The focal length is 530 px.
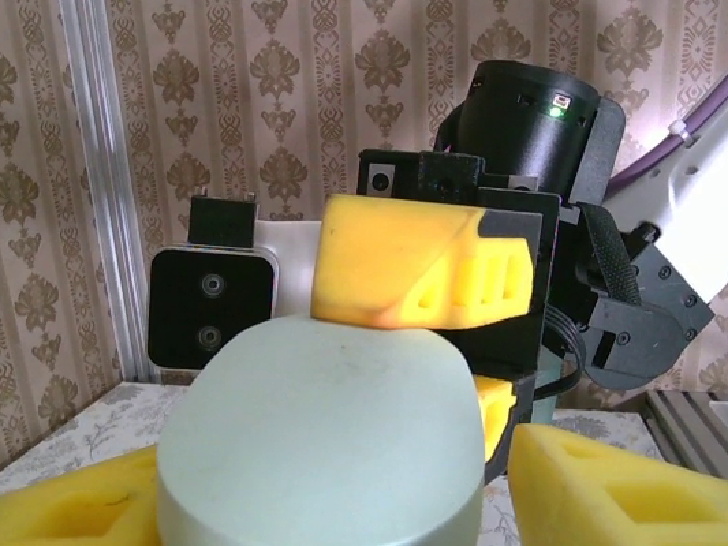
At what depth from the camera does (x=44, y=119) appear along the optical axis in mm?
654

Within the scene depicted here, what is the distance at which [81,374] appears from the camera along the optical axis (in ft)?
2.386

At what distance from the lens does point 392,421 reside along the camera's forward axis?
0.213 ft

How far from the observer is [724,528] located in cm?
6.2

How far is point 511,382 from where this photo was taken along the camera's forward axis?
0.141 metres

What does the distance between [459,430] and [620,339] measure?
0.196 meters

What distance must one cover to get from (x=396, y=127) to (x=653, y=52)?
0.302 metres

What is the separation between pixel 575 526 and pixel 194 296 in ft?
0.454

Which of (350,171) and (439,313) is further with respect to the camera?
(350,171)

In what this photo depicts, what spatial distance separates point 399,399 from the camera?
0.228ft

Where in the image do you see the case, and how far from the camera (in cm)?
[325,437], 6.1 cm

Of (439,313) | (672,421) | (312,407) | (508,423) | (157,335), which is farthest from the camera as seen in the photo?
(672,421)

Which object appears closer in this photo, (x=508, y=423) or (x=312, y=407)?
(x=312, y=407)

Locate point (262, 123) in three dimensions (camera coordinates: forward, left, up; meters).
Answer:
(0.700, 0.134, 0.199)

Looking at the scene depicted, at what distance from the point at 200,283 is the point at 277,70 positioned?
57.1cm

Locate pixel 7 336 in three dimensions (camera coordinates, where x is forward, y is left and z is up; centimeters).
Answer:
(61.1, 41.6, -7.4)

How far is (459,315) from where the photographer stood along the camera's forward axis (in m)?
0.108

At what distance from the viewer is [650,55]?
1.949ft
